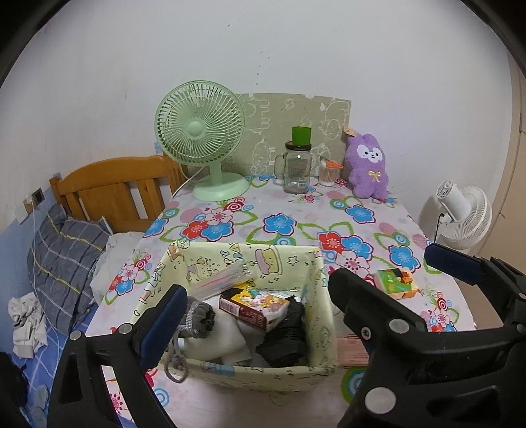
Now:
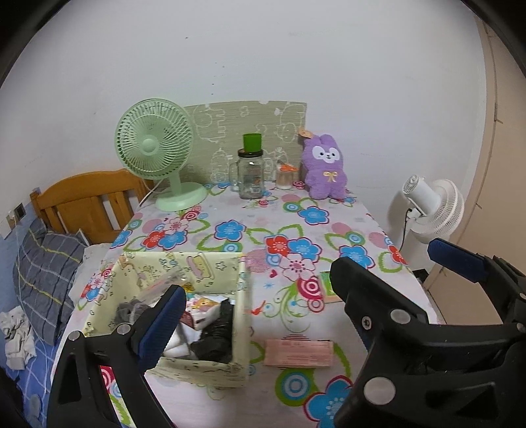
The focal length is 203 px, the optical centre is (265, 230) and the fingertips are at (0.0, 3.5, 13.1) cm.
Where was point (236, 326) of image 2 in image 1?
[328, 325]
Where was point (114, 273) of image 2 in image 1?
[163, 265]
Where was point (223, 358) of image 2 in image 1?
[300, 361]
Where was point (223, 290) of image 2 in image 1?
[287, 286]
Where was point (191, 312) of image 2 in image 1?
[263, 312]
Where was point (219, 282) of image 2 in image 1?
[285, 278]
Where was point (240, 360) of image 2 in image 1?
[336, 361]
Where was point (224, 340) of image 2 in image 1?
[300, 341]
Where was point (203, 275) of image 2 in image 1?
[269, 270]
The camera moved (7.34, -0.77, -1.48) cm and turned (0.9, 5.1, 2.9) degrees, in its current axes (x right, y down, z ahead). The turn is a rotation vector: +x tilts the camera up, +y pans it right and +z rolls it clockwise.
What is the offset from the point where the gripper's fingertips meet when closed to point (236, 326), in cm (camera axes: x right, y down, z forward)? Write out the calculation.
Same point in image 1: (328, 325)
Lens distortion: too large to triangulate
Depth ≈ 17.8 cm
Right of the camera ≈ -2.7 cm
Down from the camera ≈ 9.2 cm
From the fingertips = (right, down, depth) - fingertips = (-2.7, 9.2, 17.8) - (0.0, 3.5, 13.1) = (-2.7, 5.7, 4.7) cm
Between the fingers? no
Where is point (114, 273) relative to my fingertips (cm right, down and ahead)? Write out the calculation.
Same point in image 1: (163, 265)
Lens distortion: too large to triangulate
Depth ≈ 22.4 cm
Right of the camera ≈ -21.4 cm
Down from the camera ≈ 6.1 cm
From the fingertips = (right, down, depth) - fingertips = (-21.4, 6.1, 22.4) - (0.0, 3.5, 13.1) = (-21.4, 2.6, 9.3) cm
Between the fingers? no
